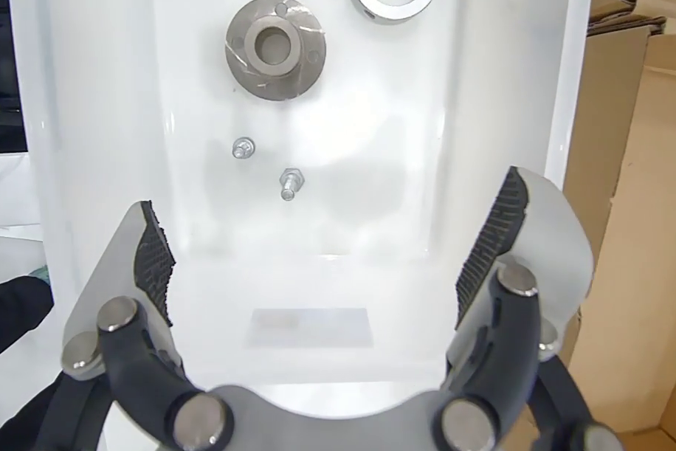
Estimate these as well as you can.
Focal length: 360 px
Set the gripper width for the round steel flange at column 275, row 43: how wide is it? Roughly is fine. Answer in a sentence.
For the round steel flange at column 275, row 43, the width is 5 centimeters.
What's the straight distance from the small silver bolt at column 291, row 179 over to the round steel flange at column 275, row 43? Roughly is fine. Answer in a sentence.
The distance from the small silver bolt at column 291, row 179 to the round steel flange at column 275, row 43 is 8 centimeters.
